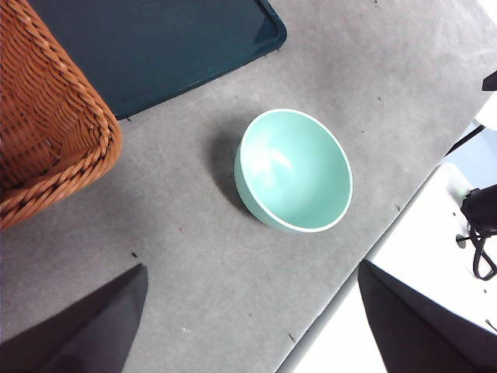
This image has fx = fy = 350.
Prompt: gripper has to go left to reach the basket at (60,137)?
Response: yes

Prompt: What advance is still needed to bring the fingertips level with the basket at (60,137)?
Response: It's 161 mm.

